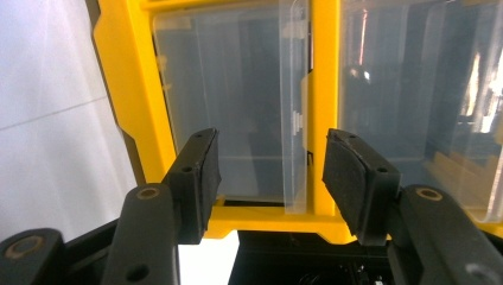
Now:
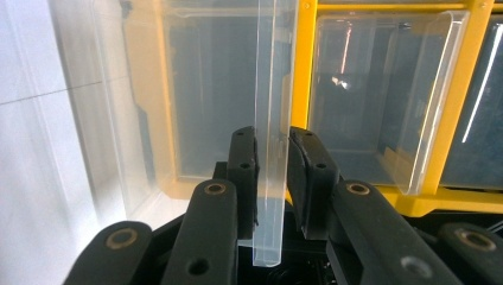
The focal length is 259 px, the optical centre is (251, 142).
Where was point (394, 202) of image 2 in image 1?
hidden
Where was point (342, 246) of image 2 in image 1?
on the gripper
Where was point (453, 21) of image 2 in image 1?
out of view
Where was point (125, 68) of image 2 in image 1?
[100, 86]
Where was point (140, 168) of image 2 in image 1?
hidden
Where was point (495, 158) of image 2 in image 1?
out of view
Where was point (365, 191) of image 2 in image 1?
on the gripper
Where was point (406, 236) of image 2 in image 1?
on the gripper
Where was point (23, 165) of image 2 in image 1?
out of view
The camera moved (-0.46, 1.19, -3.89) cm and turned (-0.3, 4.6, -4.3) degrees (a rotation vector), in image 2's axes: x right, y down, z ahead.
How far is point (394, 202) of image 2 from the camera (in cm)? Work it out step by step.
Match in image 1: hidden, so can't triangulate
Depth by eye ≈ 18.3 cm
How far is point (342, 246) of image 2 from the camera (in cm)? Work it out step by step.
Match in image 1: it moves with the camera, so can't triangulate
Depth by eye ≈ 6.9 cm
